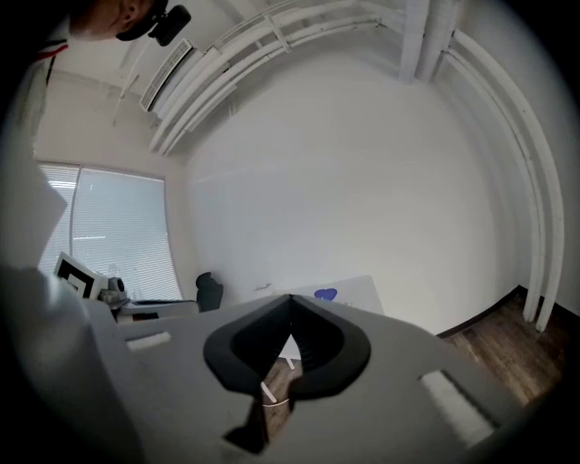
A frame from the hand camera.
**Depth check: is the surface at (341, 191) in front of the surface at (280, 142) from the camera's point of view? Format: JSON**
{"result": true}

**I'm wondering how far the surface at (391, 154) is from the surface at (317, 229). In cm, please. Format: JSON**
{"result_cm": 69}

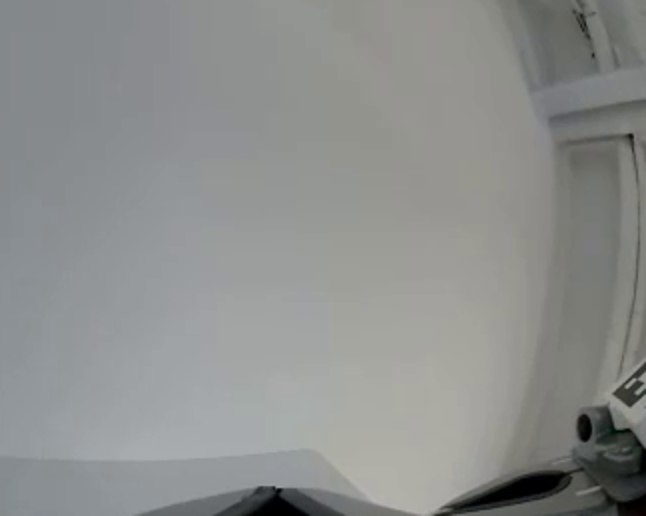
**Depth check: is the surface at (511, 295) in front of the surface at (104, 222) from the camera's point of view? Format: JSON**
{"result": false}

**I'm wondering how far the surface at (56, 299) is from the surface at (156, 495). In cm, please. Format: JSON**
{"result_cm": 32}

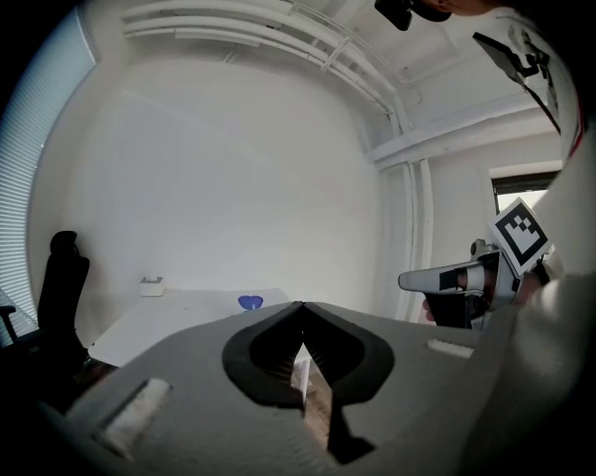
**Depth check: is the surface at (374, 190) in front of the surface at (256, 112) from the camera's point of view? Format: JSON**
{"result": false}

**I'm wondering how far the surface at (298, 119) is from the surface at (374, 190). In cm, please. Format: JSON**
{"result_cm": 104}

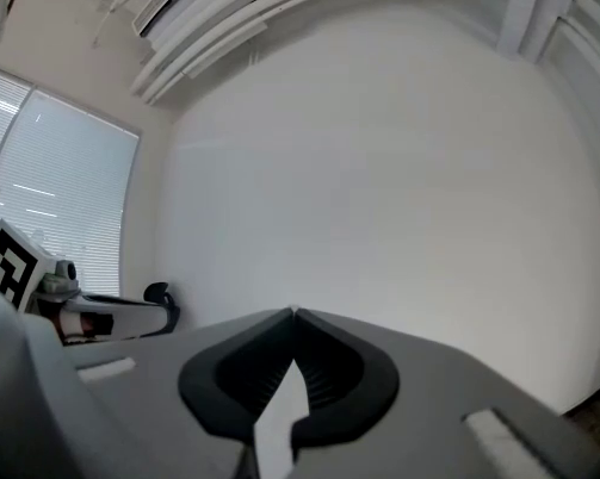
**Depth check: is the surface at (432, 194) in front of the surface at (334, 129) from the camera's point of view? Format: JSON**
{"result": true}

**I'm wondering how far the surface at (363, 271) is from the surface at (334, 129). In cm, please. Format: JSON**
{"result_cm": 61}

